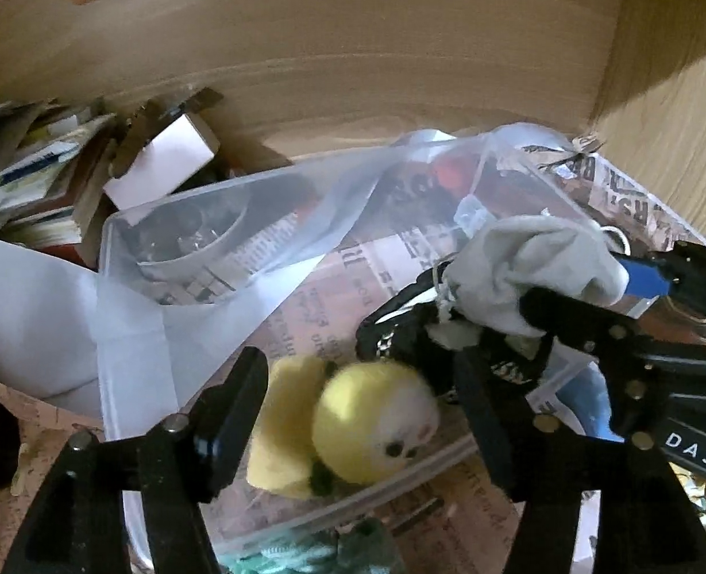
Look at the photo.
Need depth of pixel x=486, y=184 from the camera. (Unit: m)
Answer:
0.243 meters.
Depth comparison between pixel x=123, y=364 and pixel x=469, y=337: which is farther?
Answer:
Pixel x=469, y=337.
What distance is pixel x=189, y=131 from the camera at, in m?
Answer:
0.176 meters.
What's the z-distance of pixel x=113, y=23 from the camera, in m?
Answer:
0.147 meters.
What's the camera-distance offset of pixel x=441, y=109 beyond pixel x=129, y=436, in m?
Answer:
0.195 meters.
